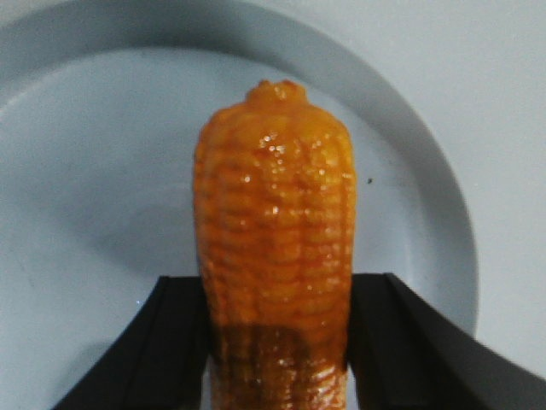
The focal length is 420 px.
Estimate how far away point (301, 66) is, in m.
0.134
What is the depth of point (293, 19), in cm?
13.0
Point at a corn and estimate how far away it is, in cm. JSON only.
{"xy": [275, 178], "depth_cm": 8.8}
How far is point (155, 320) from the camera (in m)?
0.093
